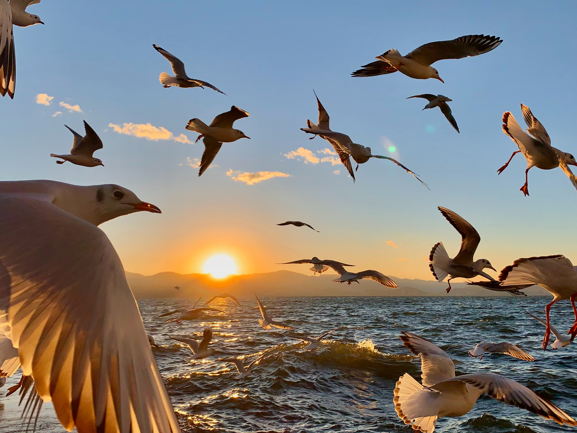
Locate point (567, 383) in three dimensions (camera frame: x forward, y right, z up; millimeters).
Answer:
(8553, 5685, -3392)

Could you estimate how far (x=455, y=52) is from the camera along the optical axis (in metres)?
5.35

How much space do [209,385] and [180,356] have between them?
153 inches

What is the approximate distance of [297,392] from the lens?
828cm

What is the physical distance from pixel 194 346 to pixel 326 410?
2.79m

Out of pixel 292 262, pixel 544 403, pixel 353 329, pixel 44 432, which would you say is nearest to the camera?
pixel 544 403

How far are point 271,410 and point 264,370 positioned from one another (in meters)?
2.75

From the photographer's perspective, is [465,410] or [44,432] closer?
[465,410]

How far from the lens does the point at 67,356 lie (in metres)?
1.28

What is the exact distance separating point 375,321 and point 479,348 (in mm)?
15753

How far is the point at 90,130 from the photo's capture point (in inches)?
253

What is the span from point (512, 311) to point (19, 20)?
1434 inches

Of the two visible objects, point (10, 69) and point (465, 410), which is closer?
point (10, 69)

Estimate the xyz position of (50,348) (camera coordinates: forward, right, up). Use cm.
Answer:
(128, -68, -38)

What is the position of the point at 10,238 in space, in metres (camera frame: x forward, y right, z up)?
(1.53, -0.95, -0.08)

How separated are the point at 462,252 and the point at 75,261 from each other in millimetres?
5930

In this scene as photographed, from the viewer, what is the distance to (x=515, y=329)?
1810 centimetres

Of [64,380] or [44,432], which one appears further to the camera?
[44,432]

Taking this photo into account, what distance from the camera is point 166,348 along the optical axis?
13.4m

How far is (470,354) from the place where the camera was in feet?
33.4

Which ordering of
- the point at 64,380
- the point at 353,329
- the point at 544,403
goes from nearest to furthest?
the point at 64,380 → the point at 544,403 → the point at 353,329

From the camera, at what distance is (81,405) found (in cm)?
118

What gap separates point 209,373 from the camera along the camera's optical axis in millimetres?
9760
